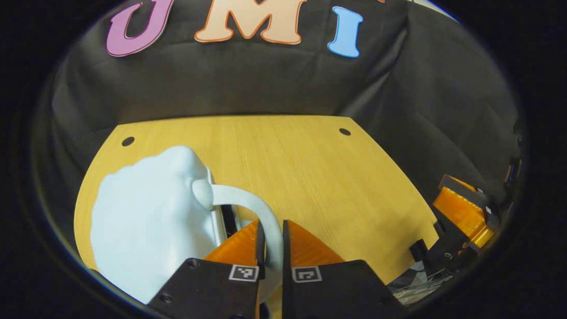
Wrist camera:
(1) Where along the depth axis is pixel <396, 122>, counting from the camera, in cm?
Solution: 72.9
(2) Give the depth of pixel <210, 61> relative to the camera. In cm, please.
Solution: 37.2
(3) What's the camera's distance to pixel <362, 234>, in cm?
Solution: 31.9
